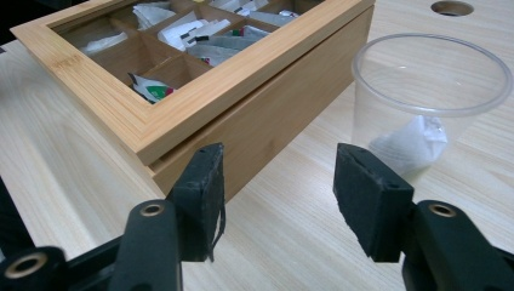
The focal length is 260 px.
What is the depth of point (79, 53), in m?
0.187
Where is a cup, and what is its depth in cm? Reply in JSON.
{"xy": [433, 81], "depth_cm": 15.3}
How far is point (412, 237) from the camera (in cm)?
6.9
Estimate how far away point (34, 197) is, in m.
0.226
